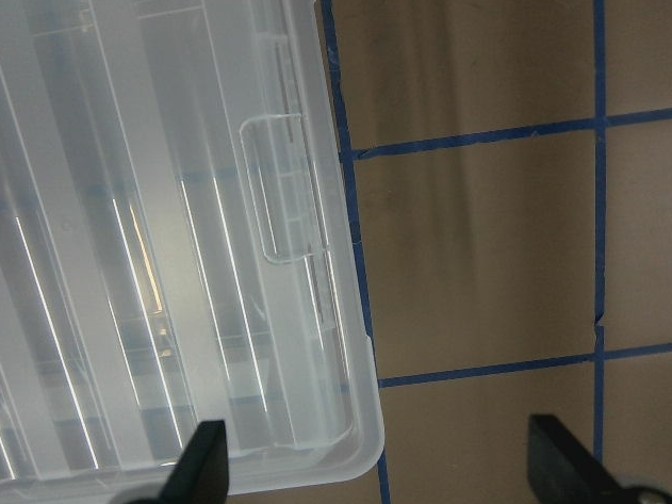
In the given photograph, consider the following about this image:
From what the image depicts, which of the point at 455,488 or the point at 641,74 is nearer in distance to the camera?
the point at 641,74

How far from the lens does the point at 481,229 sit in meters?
0.480

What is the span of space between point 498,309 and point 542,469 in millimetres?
382

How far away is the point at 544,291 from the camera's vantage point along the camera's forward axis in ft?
1.628

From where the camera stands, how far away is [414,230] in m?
0.480

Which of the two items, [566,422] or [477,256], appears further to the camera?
[566,422]

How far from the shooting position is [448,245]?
0.484m

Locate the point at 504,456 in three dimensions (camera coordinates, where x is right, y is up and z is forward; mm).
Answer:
(187, -228, 547)

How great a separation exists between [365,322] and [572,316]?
0.697ft

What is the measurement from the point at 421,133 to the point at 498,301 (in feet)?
0.613

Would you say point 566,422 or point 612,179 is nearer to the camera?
point 612,179

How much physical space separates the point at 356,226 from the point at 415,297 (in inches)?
3.77

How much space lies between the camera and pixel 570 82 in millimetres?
444

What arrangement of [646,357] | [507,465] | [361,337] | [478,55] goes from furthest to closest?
[507,465] → [646,357] → [478,55] → [361,337]

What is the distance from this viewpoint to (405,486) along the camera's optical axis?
0.558m

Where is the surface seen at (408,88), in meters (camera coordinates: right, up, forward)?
(0.066, 0.148, 0.446)

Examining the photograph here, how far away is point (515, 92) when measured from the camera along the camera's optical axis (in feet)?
1.465

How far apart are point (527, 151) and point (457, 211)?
0.085m

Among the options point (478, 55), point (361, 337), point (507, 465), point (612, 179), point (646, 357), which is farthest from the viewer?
point (507, 465)

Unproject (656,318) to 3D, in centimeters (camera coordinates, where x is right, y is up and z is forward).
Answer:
(33.1, -6.8, 50.4)

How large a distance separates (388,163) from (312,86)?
0.183 m

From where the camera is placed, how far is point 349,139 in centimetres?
45.7

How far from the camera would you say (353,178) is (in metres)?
0.466
